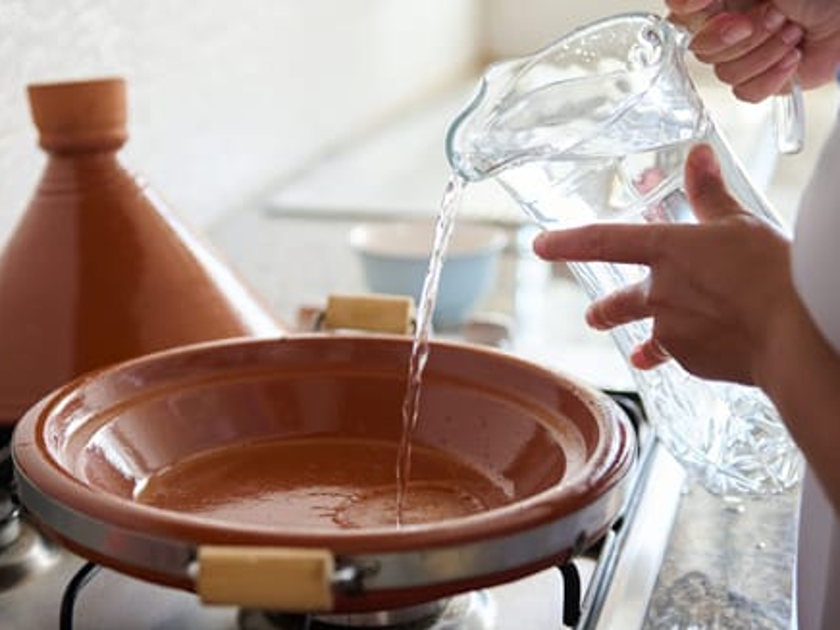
Report the longest visible dimension of the glass pitcher at pixel <625, 172>.
1) 0.26 metres
2) 0.13 metres
3) 0.10 metres
4) 0.19 metres
1)
how far apart the glass pitcher at pixel <625, 172> and the conical tagine lid at pixel <85, 272>
1) 0.10 metres
2) 0.18 metres
3) 0.33 metres
3)
